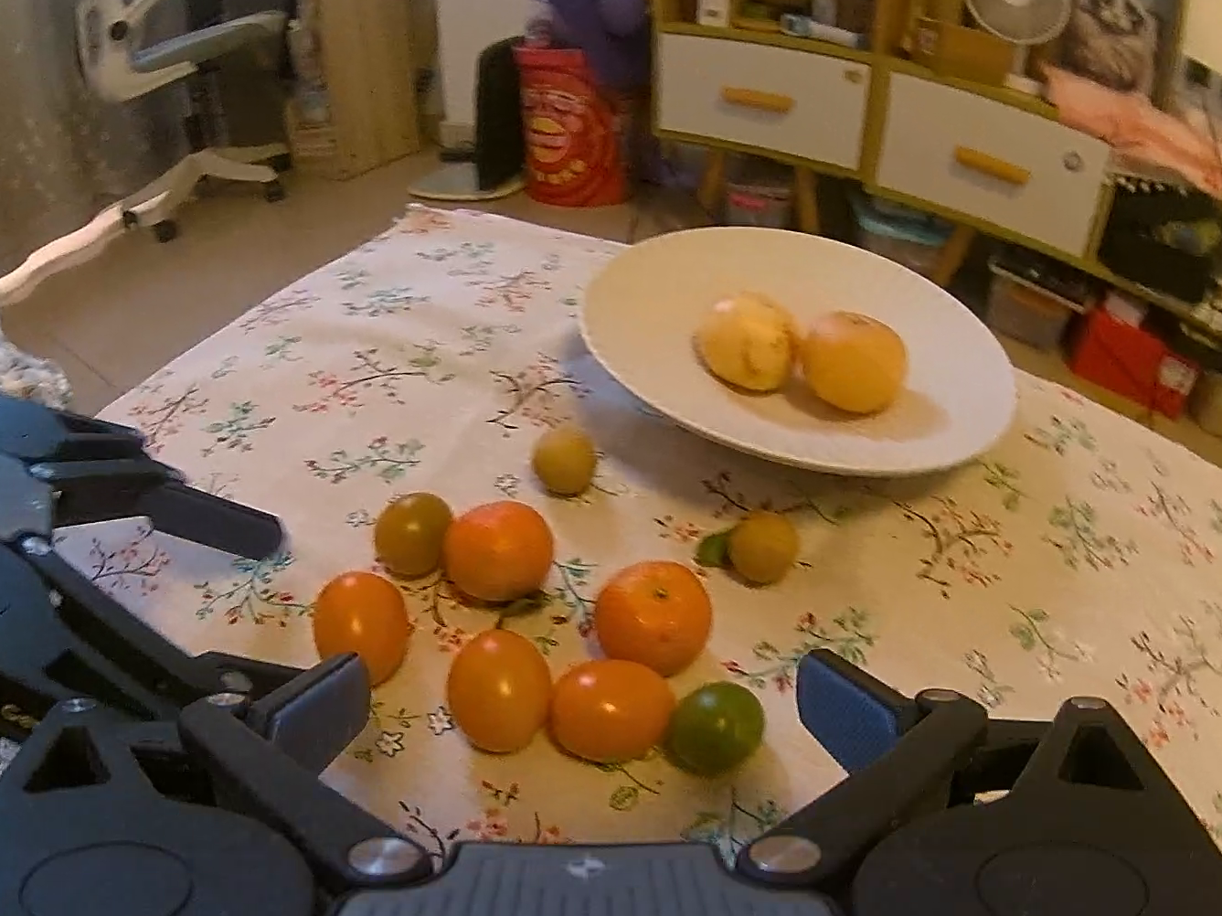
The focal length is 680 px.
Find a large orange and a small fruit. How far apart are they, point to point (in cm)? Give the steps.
Large orange: at (652, 614), depth ~ 20.6 cm
Small fruit: at (611, 709), depth ~ 18.8 cm
Gap across the image ~ 2.8 cm
Depth gap = 20.6 - 18.8 = 1.8 cm
Straight-line distance = sqrt(gap across the image**2 + depth gap**2) = sqrt(2.8**2 + 1.8**2) = 3.3 cm
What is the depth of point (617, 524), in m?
0.270
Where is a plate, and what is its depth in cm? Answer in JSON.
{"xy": [646, 301], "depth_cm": 33.4}
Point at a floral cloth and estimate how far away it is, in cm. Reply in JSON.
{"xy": [1089, 561], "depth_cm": 23.7}
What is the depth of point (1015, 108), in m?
0.722
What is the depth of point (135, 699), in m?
0.114
